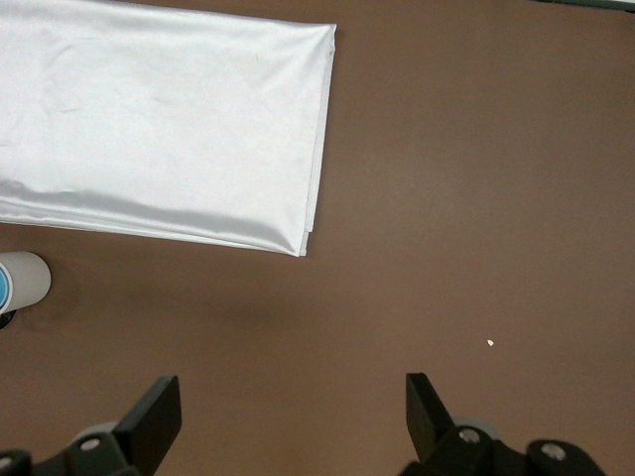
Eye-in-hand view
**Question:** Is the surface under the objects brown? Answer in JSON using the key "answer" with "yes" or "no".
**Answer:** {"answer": "yes"}

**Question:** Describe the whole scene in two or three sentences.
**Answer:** A folded, shiny white cloth lies on a plain brown surface in the upper left of the view. Below it, a white cylindrical object with a blue end pokes in from the left edge, and a tiny white speck sits on the right side of the surface. Two black gripper fingers reach in from the bottom edge.

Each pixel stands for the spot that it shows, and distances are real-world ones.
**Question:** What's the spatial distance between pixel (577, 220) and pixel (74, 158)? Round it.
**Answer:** Roughly 79 centimeters.

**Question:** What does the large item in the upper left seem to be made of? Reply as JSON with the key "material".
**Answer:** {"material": "smooth, satin-like fabric"}

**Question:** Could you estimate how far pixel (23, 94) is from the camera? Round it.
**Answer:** Roughly 59 centimeters.

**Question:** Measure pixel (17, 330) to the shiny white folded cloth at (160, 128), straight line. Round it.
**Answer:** Roughly 40 centimeters.

